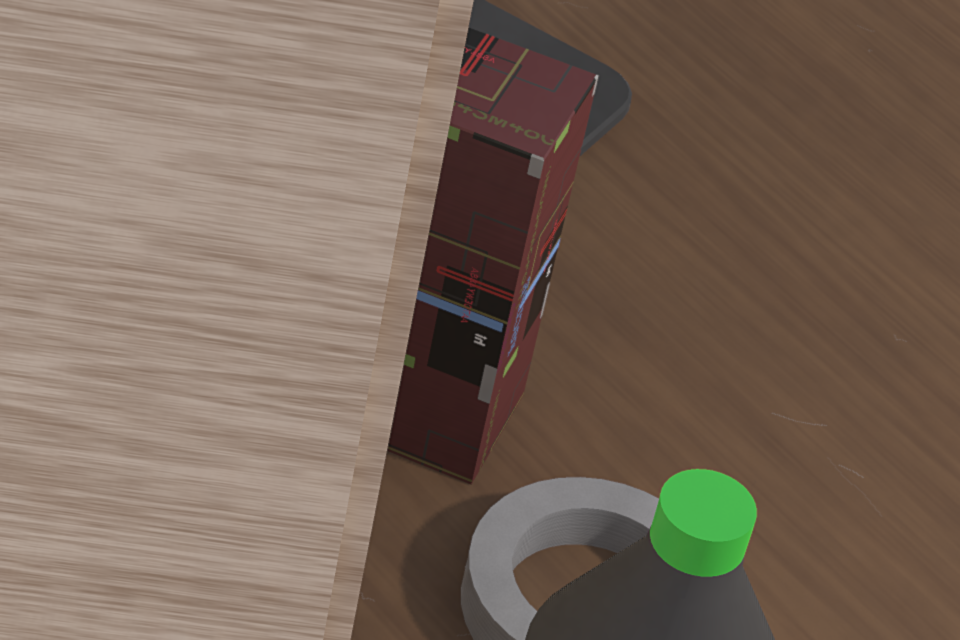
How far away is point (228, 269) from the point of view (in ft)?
2.33

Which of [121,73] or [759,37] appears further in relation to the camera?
[759,37]

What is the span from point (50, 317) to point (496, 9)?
2.754 feet

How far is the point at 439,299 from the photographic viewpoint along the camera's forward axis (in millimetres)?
1220

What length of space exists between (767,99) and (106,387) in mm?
844

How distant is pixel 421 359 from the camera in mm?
1245

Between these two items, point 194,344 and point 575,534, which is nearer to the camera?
point 194,344

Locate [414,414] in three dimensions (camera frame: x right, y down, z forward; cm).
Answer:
(-3.0, 4.3, 126.8)

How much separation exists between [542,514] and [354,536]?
46.8cm

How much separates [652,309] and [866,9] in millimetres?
310

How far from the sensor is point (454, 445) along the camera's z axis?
1.27 metres

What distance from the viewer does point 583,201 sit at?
4.734 ft

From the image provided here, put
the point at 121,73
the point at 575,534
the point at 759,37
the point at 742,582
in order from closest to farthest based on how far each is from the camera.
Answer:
1. the point at 121,73
2. the point at 742,582
3. the point at 575,534
4. the point at 759,37

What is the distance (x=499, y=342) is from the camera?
4.008 ft

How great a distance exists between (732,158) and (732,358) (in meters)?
0.16

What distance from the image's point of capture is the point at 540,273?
1246 millimetres

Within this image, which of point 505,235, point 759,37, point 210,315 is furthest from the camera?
point 759,37

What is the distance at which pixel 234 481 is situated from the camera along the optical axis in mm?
761

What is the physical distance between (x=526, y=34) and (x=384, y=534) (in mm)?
376

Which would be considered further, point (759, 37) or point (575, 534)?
point (759, 37)

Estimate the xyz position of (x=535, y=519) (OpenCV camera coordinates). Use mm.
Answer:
(24, 88, 1239)

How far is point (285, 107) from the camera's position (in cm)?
67.3

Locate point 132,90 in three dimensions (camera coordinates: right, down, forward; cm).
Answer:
(-8.3, -5.5, 67.1)
